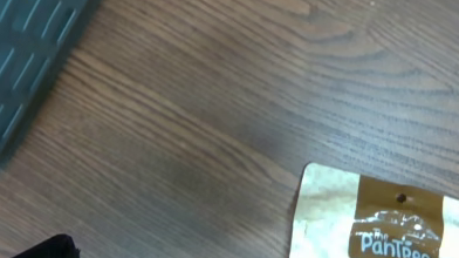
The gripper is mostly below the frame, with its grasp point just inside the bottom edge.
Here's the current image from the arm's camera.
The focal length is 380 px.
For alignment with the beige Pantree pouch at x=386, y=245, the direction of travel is right.
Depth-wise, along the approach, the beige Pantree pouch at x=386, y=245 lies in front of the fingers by 0.141 m.
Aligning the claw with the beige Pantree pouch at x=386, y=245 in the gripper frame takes 0.085 m to the right and 0.133 m down.
